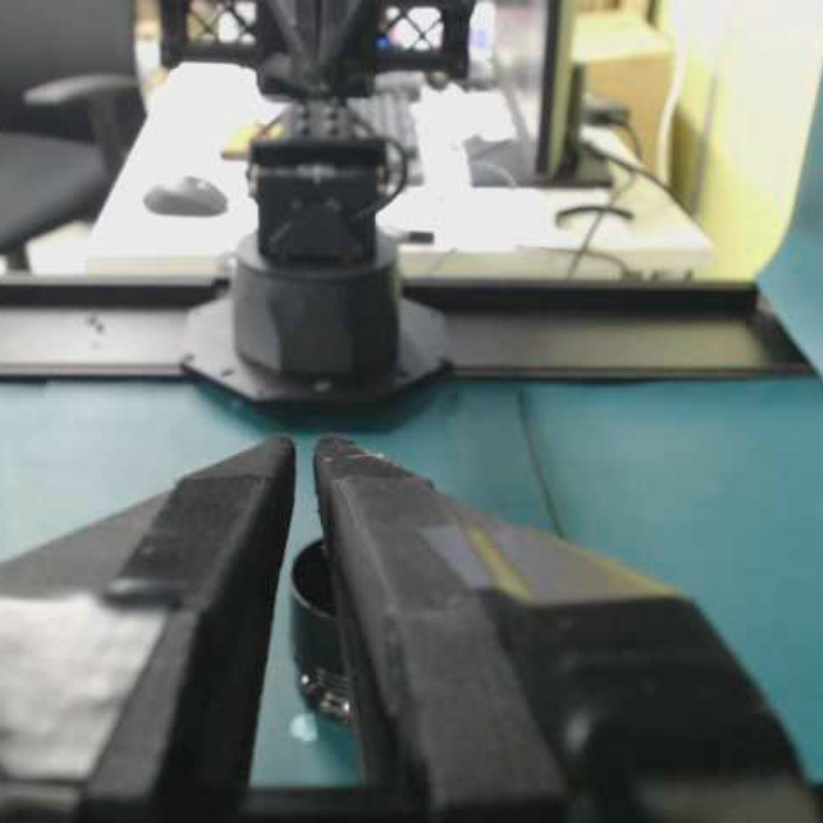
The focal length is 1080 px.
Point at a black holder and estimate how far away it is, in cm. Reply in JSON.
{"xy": [319, 626], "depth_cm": 46.9}
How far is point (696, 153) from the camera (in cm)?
206.8
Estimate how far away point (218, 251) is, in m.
1.13
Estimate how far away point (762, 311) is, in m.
0.98
